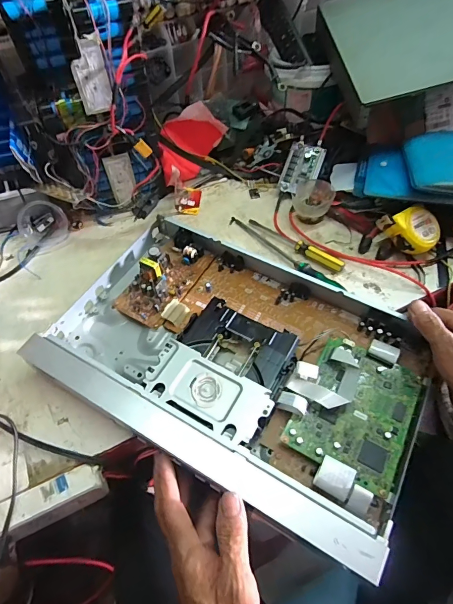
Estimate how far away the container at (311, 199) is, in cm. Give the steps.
Edges: (313, 180), (313, 224)
True size across the view: about 7.3 cm
Apparent size = 224 - 180 = 44 px
Focal length: about 380 px
Distance = focal length * true size / apparent size = 380 * 7.3 / 44 = 63.0 cm
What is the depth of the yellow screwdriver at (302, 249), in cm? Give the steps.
Edges: (249, 219), (343, 269)
True size across the view: about 16.4 cm
Apparent size = sqrt((343 - 249)^2 + (269 - 219)^2) = 106 px
Distance = focal length * true size / apparent size = 380 * 16.4 / 106 = 58.8 cm
